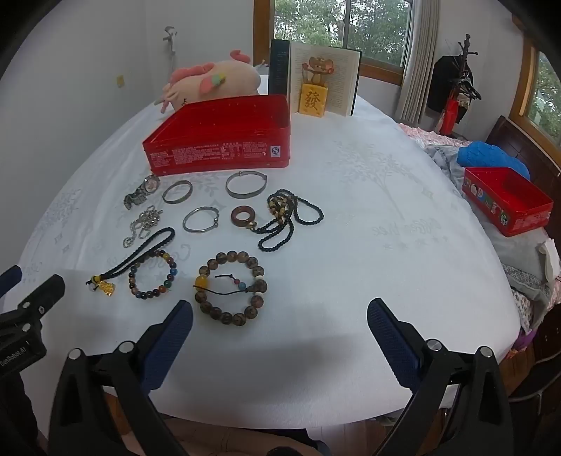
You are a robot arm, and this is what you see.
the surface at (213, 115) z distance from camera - 44.7 cm
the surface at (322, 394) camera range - 13.7 cm
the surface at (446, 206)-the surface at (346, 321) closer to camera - the surface at (346, 321)
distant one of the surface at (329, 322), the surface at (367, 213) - the surface at (367, 213)
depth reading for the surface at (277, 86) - 46.7 cm
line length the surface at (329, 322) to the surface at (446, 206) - 29.4 cm
